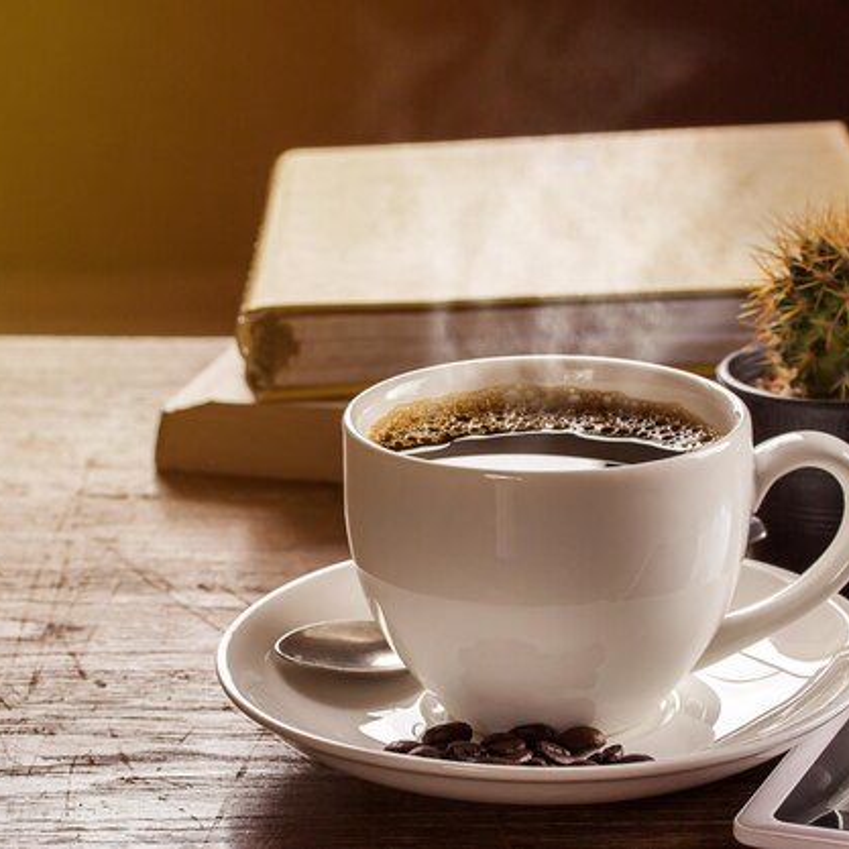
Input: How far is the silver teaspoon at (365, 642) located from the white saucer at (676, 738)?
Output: Approximately 8 centimeters
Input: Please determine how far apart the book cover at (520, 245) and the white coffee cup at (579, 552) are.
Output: Approximately 31 centimeters
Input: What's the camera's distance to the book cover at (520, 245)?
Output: Approximately 84 centimeters
